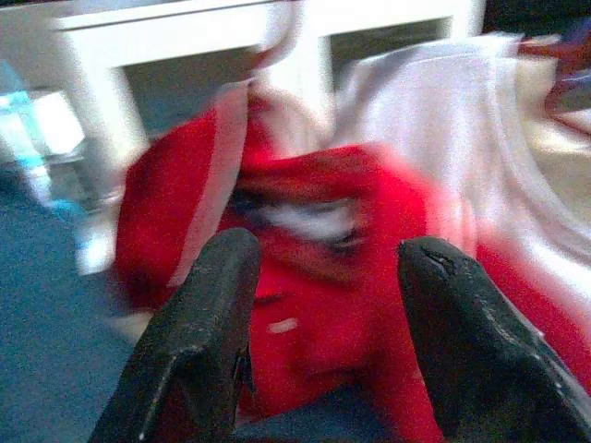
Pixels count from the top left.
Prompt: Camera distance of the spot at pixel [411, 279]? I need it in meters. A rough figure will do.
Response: It's about 0.09m away.

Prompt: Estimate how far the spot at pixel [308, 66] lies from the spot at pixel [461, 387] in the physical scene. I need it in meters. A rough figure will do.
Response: About 0.70m.

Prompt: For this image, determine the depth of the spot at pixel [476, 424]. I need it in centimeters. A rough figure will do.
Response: I'd estimate 7cm.

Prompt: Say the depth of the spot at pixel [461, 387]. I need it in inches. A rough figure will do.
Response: Roughly 3in from the viewpoint.

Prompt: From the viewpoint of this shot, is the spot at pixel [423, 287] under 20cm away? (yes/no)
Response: yes

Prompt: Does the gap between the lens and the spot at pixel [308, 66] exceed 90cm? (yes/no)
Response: no

